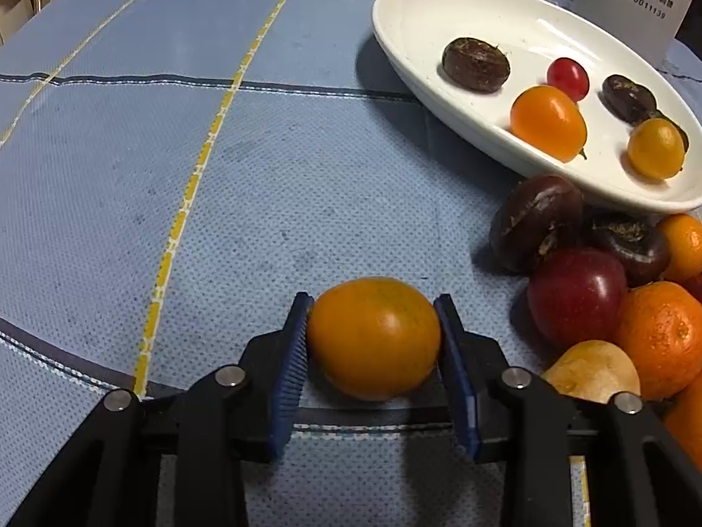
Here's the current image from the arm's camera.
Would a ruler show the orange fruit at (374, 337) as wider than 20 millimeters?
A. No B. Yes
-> B.
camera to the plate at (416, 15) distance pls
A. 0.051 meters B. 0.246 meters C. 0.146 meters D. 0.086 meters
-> B.
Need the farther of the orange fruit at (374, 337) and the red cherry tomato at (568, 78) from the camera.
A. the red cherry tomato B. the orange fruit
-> A.
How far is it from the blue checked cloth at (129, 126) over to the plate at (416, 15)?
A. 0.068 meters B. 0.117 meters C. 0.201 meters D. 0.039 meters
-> C.
